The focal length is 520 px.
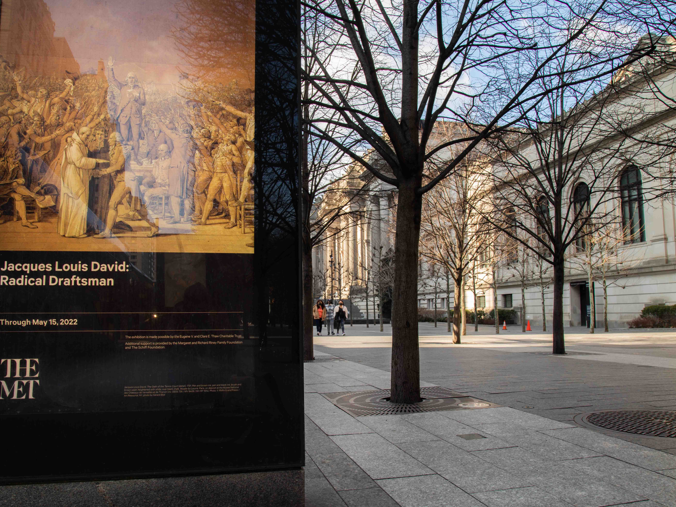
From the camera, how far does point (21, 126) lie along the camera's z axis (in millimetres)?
3216

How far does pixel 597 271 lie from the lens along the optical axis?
34885 mm

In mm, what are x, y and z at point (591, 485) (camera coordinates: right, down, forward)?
(1982, 1811, 4083)

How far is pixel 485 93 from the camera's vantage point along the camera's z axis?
9.43 meters

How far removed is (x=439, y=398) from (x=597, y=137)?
28.6 meters

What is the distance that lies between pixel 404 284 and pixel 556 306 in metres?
8.98

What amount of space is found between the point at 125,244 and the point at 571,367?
11103mm

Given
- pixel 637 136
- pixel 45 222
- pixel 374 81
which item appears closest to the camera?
pixel 45 222

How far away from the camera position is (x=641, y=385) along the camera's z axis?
29.6 feet

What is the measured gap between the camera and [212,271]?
133 inches

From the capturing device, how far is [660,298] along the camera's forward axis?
112ft

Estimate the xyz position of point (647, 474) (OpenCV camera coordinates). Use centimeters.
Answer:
(255, 182, 431)

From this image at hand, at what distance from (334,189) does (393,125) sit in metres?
6.69

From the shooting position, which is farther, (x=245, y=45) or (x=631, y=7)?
(x=631, y=7)

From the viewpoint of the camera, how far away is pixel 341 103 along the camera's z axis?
955 cm

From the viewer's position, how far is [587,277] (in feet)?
129

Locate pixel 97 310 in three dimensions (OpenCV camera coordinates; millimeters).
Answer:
(-1492, 357, 3232)

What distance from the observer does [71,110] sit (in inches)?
128

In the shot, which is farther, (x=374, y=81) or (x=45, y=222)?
(x=374, y=81)

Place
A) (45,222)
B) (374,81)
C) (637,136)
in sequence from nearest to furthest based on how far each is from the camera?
(45,222) < (374,81) < (637,136)

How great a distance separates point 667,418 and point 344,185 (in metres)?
24.0

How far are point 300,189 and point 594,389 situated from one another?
7.35 metres

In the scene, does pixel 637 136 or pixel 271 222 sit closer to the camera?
pixel 271 222
